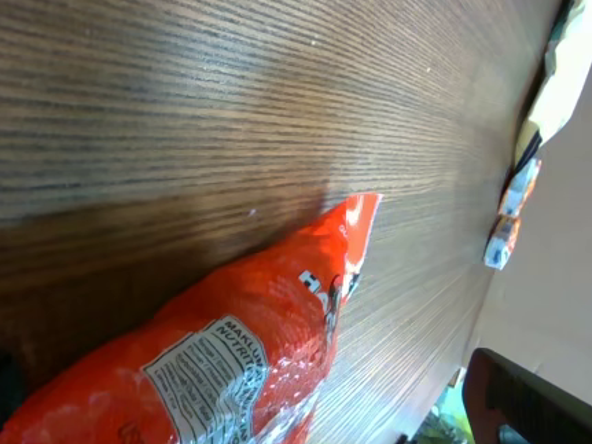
**From the tips of the fingers, how far is it to the bag seen at x=197, y=388? (Unit: millimetres) Digits only.**
9

